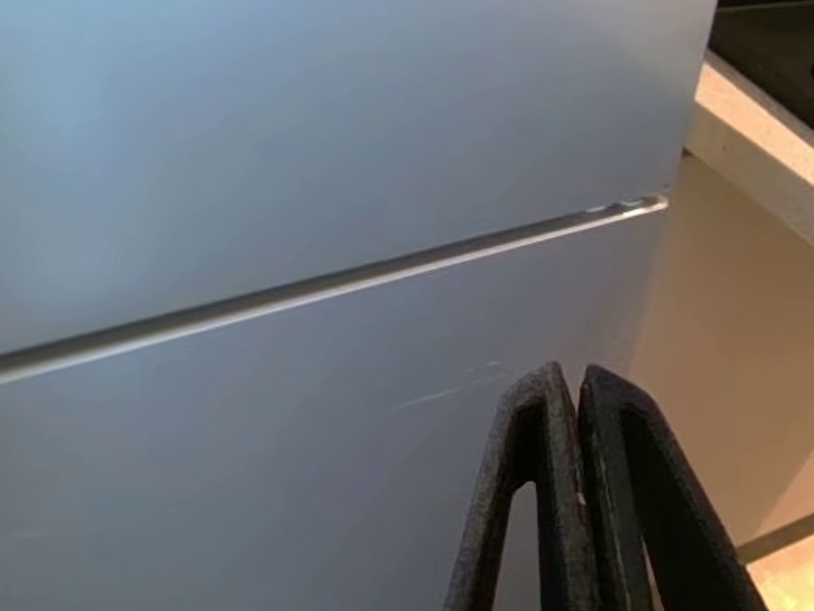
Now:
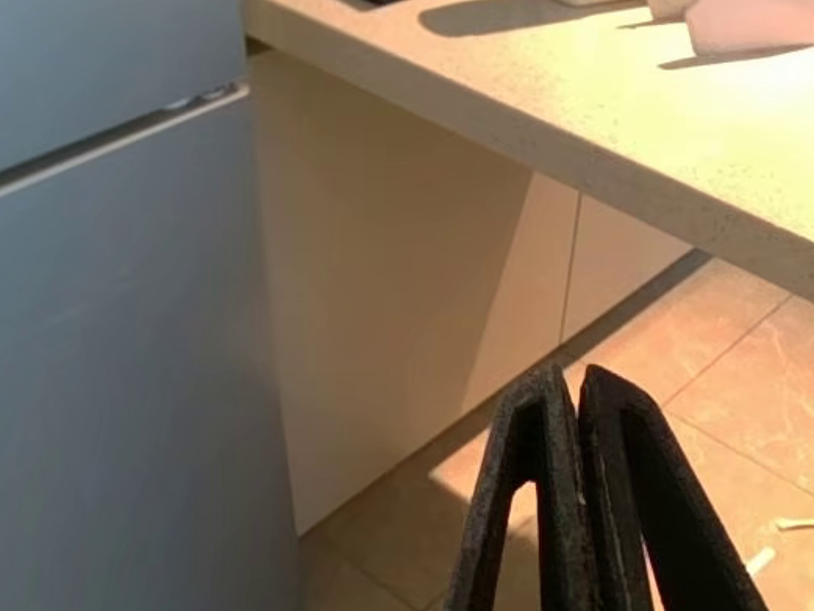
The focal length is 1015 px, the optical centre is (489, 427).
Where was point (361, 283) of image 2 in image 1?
[702, 395]
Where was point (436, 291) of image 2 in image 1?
[772, 413]
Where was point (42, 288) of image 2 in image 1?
[413, 368]
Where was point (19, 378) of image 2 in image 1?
[366, 448]
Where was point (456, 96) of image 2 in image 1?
out of view
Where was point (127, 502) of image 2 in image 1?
[423, 576]
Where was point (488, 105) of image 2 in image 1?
out of view
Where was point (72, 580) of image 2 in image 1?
out of view
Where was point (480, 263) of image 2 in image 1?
out of view
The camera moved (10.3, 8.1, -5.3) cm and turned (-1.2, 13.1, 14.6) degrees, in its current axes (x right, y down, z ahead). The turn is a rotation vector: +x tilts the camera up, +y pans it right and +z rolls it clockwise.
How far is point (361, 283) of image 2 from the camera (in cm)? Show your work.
Match in image 1: (702, 395)
Lens distortion: small
With the camera's turn undone = (702, 395) rotated by (1.2, -13.1, -14.6) degrees = (452, 352)
Shift in x = 452 - 361 = 91 px
Pixels from centre = 452 - 489 = -37 px
Depth = (focal length * move right - pixels from centre * move ahead) / shift = (1015 * 10.3 - (-37) * (-5.3)) / 91 = (10454.5 - 196.1) / 91 = 10258.4 / 91 = 112.7 cm
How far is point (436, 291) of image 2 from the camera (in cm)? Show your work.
Match in image 1: (772, 413)
Lens distortion: small
With the camera's turn undone = (772, 413) rotated by (1.2, -13.1, -14.6) degrees = (521, 353)
Shift in x = 521 - 436 = 85 px
Pixels from centre = 521 - 489 = 32 px
Depth = (focal length * move right - pixels from centre * move ahead) / shift = (1015 * 10.3 - 32 * (-5.3)) / 85 = (10454.5 - (-169.6)) / 85 = 10624.1 / 85 = 125.0 cm
